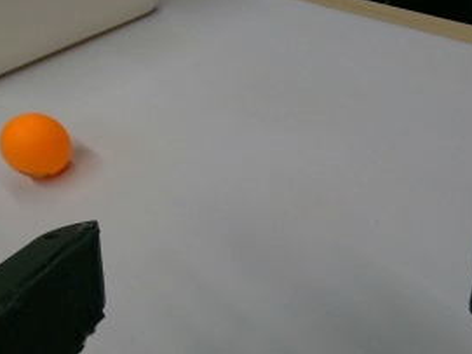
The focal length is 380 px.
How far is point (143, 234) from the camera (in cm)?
20.9
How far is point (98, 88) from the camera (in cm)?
31.7
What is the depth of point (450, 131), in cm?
25.2
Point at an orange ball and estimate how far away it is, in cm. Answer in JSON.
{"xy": [35, 143], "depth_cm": 22.2}
